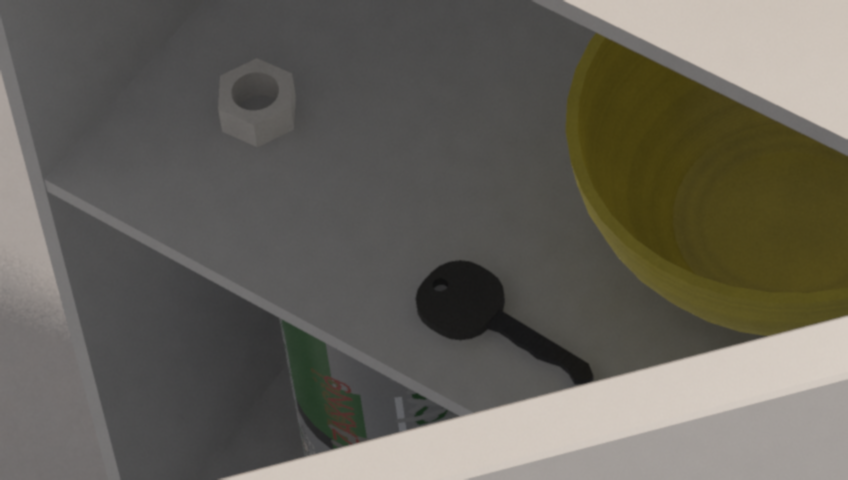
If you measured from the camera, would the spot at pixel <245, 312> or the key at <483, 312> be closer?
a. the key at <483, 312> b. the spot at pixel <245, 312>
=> a.
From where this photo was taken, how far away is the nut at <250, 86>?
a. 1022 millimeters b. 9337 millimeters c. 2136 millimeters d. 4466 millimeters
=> a.
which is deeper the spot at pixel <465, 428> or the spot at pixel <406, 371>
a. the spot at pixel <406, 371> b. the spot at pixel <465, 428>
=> a.
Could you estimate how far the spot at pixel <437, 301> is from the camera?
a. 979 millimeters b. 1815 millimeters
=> a.
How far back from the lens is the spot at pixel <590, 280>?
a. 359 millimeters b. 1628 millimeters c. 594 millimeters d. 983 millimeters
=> d.
